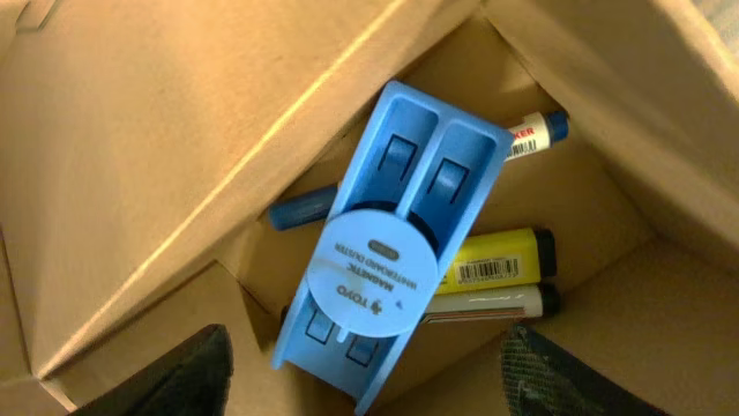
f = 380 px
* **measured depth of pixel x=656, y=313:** 13.6 centimeters
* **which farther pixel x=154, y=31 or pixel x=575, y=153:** pixel x=575, y=153
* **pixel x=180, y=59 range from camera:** 10.1 centimeters
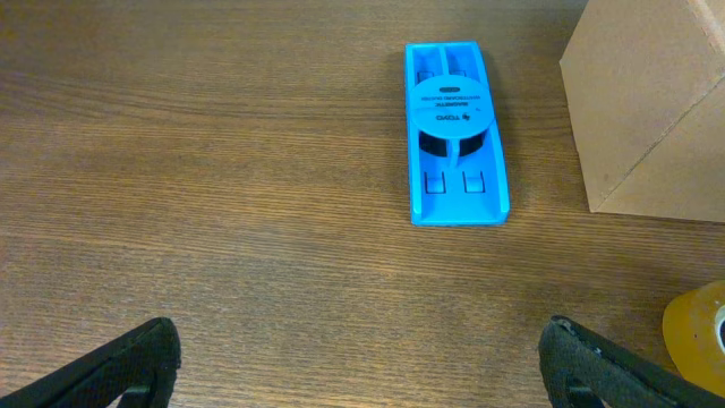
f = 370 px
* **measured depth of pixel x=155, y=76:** 30.1 centimeters
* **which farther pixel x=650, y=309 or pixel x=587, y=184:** pixel x=587, y=184
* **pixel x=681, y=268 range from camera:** 19.3 centimeters
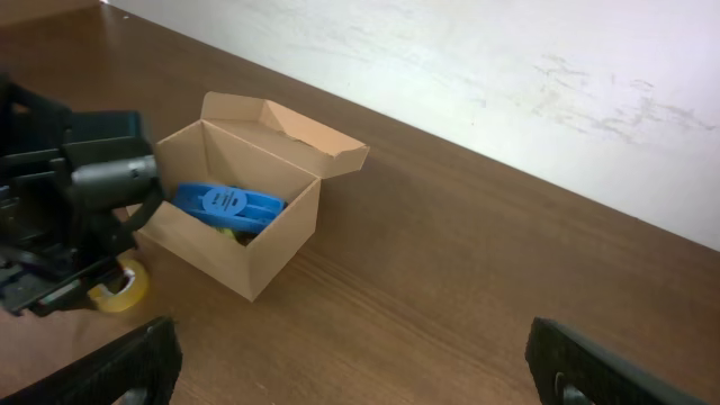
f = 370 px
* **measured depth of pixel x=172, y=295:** 41.3 centimeters
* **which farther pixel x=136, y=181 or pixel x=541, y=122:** pixel x=541, y=122
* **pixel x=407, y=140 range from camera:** 71.0 centimeters
